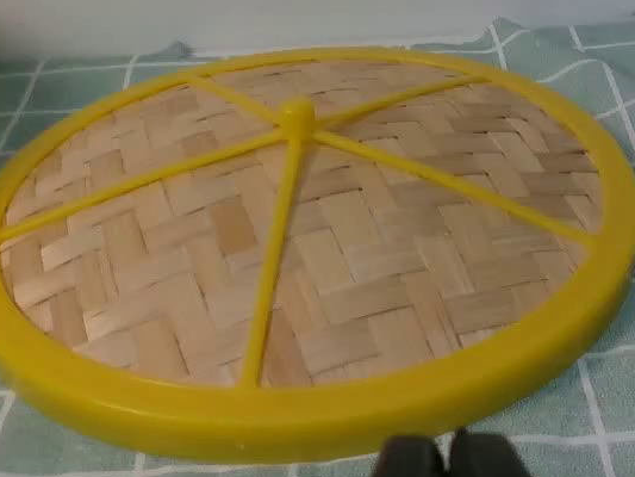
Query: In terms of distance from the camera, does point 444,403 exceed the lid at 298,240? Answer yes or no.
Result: no
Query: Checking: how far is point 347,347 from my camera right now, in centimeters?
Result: 33.6cm
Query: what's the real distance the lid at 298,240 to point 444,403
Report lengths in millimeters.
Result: 83mm
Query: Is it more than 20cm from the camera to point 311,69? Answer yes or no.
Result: yes
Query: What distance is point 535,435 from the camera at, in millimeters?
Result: 321mm
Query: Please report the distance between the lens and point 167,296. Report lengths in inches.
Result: 14.3in
